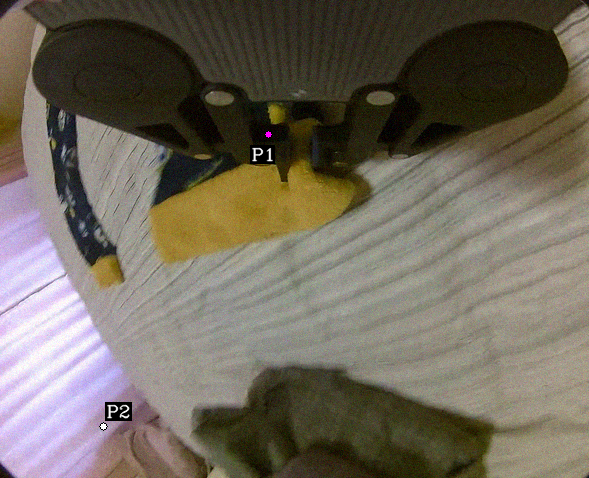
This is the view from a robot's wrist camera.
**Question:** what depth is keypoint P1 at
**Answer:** Seen from the camera, keypoint P1 lies at a depth of 3.8in.

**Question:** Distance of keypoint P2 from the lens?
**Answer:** Seen from the camera, keypoint P2 lies at a depth of 35.2in.

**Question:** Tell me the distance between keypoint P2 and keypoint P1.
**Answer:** As the crow flies, keypoint P2 to keypoint P1 is 65.7in.

